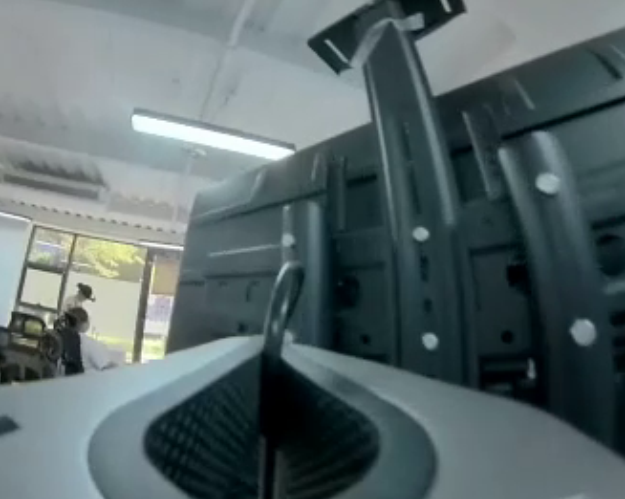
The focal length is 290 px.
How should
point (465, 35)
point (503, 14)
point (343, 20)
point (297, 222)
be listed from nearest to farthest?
point (297, 222)
point (343, 20)
point (503, 14)
point (465, 35)

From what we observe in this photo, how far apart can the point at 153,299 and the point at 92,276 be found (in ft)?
4.540

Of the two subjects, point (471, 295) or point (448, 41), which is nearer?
point (471, 295)

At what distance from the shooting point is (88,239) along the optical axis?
492.2 cm

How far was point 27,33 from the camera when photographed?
3.407 feet

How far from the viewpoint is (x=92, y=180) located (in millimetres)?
3321

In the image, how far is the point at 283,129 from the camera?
2.478 m

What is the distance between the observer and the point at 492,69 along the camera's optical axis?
1496 mm

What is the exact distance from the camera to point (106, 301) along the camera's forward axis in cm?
494.0

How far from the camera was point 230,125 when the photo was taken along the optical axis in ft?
7.806

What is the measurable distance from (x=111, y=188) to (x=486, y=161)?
182.62 inches

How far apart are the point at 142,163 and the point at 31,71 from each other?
1390 mm

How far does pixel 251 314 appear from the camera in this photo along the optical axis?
37.4 centimetres

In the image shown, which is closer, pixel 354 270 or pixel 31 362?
pixel 354 270

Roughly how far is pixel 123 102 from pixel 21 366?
7.519ft

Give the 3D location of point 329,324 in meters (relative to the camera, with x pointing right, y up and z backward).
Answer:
(0.016, -0.069, -0.273)

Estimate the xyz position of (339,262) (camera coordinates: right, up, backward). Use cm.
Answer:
(2.8, -1.4, -30.4)
